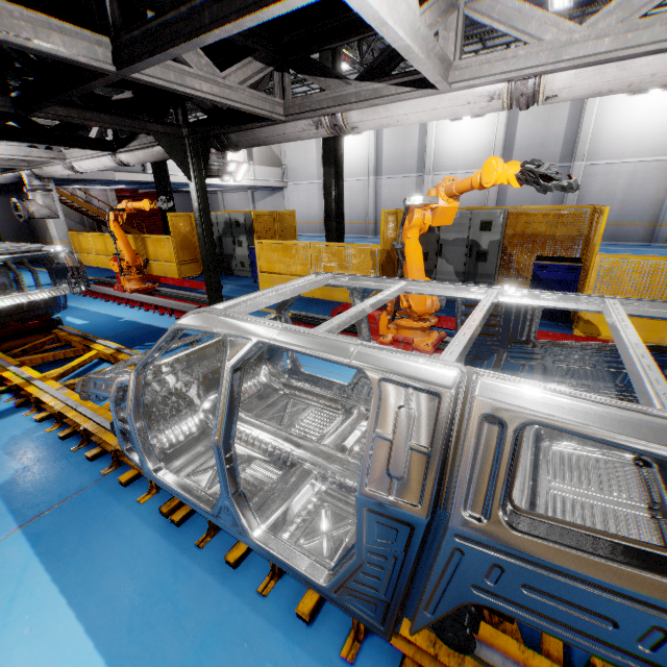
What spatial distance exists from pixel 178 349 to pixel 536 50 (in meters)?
6.19

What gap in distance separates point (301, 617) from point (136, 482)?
203 cm

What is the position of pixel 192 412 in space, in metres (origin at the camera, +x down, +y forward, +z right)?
(0.77, 3.26, -1.38)

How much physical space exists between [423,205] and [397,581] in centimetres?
365

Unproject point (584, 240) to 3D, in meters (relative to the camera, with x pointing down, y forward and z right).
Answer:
(-2.05, 7.31, 5.50)

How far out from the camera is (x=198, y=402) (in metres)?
3.31

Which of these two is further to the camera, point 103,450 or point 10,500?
point 103,450

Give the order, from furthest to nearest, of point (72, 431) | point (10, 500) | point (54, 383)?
point (54, 383) → point (72, 431) → point (10, 500)

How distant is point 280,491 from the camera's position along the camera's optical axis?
2.51m

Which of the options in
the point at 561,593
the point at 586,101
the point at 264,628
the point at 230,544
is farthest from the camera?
the point at 586,101

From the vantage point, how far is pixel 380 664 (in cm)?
187

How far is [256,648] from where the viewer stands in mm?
1950

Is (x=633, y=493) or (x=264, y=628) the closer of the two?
(x=633, y=493)

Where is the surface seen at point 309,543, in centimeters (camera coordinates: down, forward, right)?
(139, 220, -16)

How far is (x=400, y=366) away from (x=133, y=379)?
1.94 meters

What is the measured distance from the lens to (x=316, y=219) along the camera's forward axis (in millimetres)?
27172

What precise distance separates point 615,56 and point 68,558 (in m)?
5.58

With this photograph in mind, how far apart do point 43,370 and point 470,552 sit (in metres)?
6.74

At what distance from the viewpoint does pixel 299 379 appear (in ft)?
12.7

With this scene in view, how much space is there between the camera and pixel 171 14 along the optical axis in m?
2.12

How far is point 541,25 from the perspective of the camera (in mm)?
2707

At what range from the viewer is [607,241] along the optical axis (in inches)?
711

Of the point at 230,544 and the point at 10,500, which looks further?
the point at 10,500
